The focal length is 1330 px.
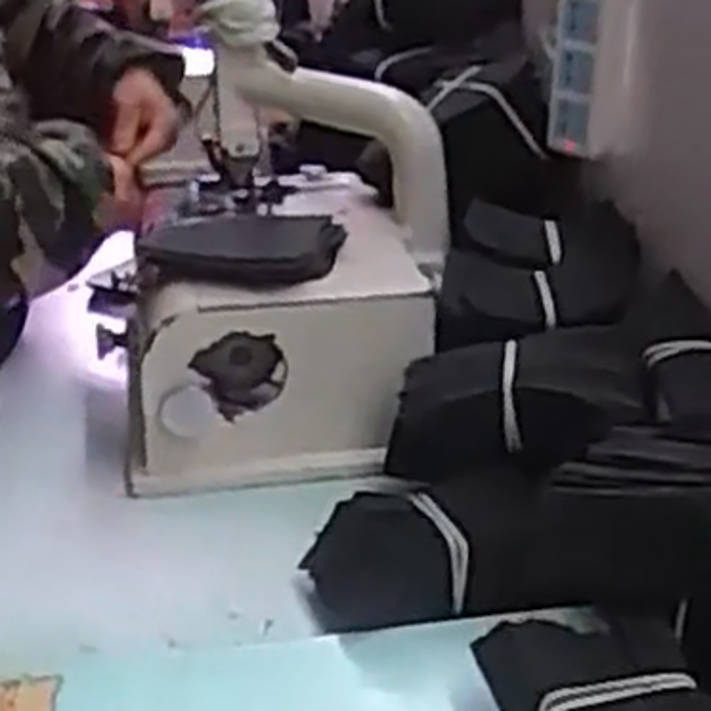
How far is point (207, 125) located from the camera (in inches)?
47.77

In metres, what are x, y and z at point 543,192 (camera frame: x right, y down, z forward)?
(0.162, -0.141, 1.150)

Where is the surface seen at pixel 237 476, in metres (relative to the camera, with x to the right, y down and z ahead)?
(-0.090, 0.093, 1.020)

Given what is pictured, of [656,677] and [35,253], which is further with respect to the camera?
[35,253]

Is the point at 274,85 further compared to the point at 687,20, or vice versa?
the point at 274,85

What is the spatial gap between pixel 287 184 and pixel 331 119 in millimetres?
125

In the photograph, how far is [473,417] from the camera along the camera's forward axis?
925 millimetres

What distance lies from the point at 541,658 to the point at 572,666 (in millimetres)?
15

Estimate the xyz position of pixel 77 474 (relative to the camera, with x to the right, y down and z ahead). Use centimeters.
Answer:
(-22.7, 9.7, 107.8)

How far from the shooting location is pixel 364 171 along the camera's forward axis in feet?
4.173

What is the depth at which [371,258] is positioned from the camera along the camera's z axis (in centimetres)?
109.9

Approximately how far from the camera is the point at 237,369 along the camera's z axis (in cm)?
105.5

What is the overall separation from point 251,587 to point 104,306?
60.9 centimetres

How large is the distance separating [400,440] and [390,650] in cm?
18.8

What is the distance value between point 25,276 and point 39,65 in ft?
1.248

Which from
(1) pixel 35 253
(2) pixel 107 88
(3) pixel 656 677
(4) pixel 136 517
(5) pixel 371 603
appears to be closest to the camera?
(3) pixel 656 677

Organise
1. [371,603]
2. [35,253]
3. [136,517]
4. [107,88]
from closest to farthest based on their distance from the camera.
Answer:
[371,603] → [136,517] → [35,253] → [107,88]

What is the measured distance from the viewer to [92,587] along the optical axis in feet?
2.949

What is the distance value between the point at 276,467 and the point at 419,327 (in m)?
0.153

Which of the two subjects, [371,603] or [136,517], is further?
[136,517]

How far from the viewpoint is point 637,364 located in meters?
0.950

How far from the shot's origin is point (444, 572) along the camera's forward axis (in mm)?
828

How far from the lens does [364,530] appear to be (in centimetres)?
87.2
